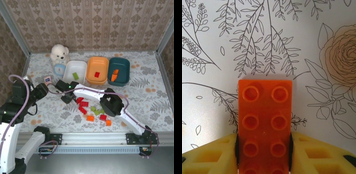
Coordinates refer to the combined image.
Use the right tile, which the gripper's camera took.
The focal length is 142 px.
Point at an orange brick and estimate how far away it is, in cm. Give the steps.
Location: (265, 108)
Endpoints: (238, 126), (290, 127)
Size in pixels = √((290 − 238)² + (127 − 126)²) = 52 px
Real size ≈ 3.1 cm
Distance from the camera = focal length × real size / size in pixels = 142 × 3.1 / 52 = 8.5 cm
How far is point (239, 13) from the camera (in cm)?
8.8
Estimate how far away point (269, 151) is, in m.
0.083
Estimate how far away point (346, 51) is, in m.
0.090
